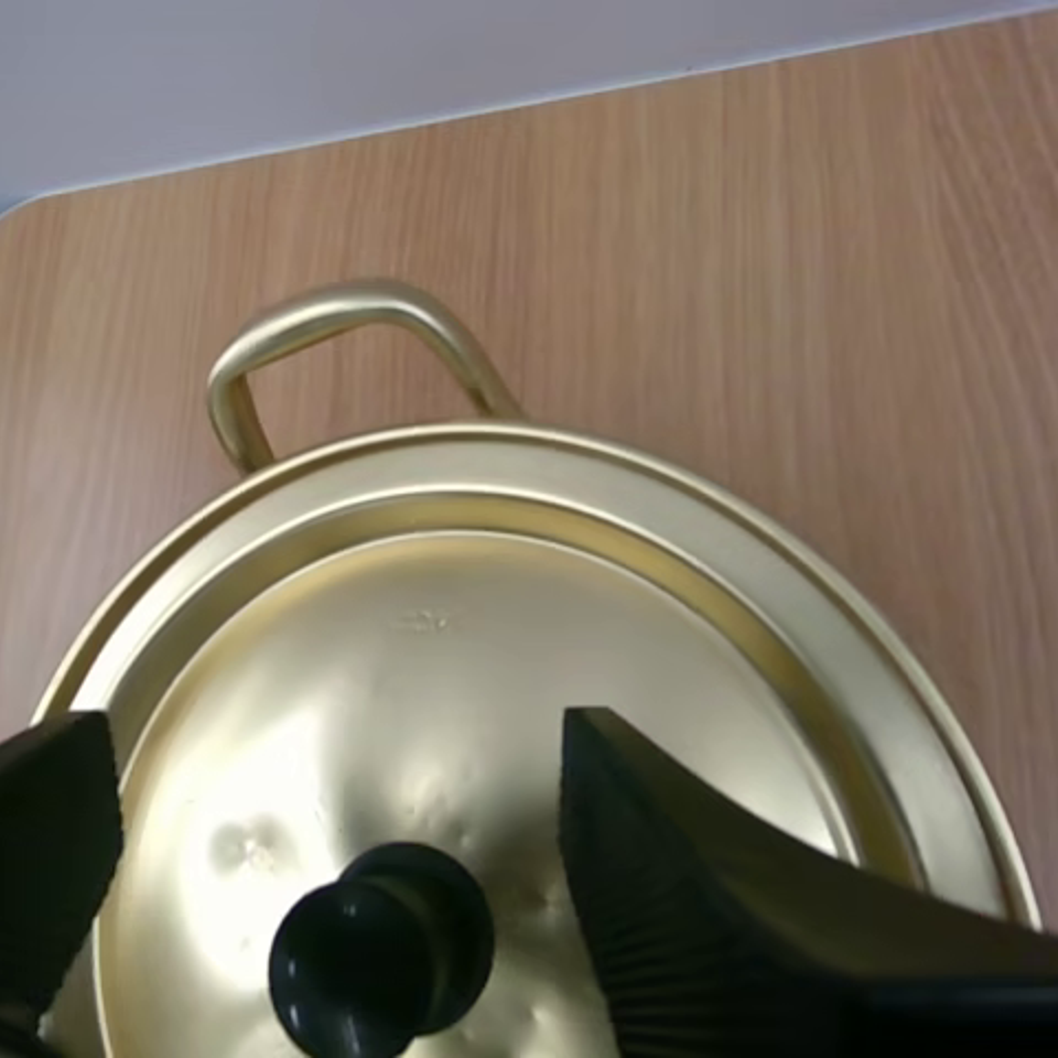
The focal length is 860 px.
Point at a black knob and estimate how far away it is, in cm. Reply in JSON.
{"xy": [382, 959], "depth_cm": 11.1}
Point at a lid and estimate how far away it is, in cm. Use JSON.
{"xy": [437, 640], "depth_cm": 15.1}
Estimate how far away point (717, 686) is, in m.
0.136
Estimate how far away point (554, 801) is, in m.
0.136
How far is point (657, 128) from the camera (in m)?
0.234
